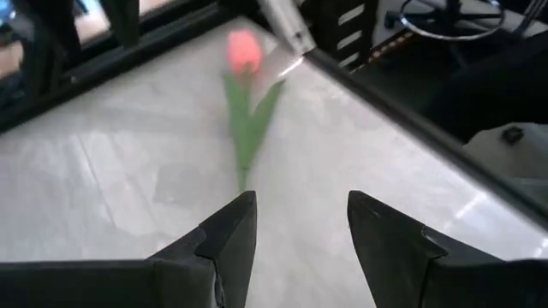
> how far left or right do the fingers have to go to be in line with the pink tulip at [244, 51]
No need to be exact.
Left 0.04 metres
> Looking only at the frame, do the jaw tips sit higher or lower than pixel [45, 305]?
Higher
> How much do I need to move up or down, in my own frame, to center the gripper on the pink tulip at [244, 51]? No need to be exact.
Up 0.06 metres
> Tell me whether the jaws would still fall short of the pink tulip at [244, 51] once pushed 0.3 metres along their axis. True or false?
False
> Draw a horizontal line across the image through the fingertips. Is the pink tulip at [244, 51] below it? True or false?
False
